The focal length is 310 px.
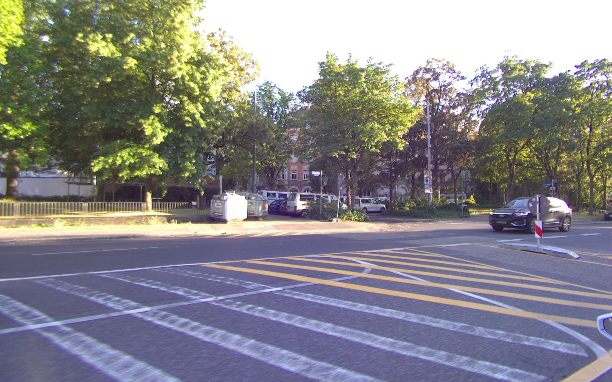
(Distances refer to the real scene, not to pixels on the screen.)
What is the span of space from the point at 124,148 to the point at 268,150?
19.8 m

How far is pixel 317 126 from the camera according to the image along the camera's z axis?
72.8ft

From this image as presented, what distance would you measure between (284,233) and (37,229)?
10.1 meters

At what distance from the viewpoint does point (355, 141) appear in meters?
22.2

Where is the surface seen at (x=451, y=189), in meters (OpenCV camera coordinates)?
(22.51, -0.55, 49.19)

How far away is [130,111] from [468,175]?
191ft

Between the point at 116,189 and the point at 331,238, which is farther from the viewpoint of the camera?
the point at 116,189

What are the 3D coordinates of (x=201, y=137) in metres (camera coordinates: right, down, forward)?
(-6.44, -3.21, 18.98)

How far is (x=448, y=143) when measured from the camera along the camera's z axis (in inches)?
1063

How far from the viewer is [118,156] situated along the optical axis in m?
15.8

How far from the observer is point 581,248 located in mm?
9258

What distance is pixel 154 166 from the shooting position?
1665cm

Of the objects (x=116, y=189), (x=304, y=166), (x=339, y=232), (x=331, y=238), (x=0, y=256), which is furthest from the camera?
(x=304, y=166)

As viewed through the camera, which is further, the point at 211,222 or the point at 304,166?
the point at 304,166

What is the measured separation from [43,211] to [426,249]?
18932 mm

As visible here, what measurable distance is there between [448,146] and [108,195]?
1531 inches

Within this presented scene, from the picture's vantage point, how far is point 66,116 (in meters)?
18.8

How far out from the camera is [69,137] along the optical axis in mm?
18879

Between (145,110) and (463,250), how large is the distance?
638 inches

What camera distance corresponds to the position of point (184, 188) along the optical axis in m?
34.7

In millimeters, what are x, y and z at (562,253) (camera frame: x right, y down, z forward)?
(6685, 1519, 8257)

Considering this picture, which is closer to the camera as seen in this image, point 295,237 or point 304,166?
point 295,237

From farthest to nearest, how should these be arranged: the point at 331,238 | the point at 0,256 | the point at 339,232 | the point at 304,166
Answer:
the point at 304,166, the point at 339,232, the point at 331,238, the point at 0,256
